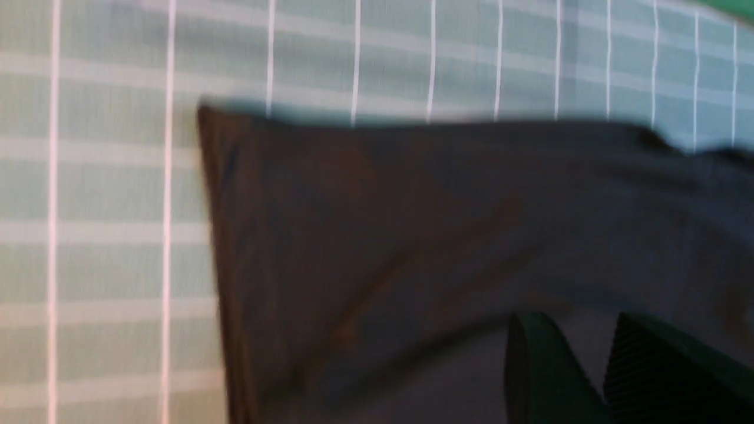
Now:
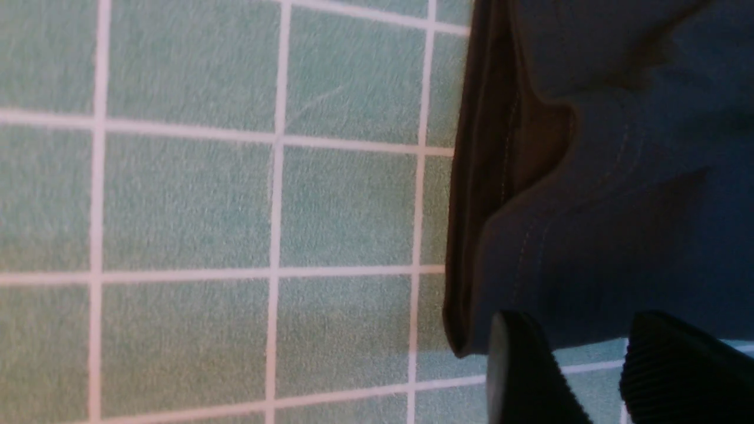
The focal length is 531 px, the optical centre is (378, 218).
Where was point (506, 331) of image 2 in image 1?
on the gripper
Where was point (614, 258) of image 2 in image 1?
out of view
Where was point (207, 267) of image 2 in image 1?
out of view
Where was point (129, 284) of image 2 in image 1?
out of view
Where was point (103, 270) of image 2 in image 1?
out of view
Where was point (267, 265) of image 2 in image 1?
out of view
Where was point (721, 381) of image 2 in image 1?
on the gripper
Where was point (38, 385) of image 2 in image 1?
out of view
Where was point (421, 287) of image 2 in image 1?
out of view
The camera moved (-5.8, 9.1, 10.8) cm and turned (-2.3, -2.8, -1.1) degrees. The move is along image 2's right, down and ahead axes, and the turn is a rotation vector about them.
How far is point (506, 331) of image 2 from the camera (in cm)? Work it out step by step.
Same point in image 1: it moves with the camera, so can't triangulate
Depth ≈ 10.2 cm
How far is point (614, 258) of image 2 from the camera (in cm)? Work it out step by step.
Same point in image 1: out of view, so can't triangulate
Depth ≈ 18.6 cm
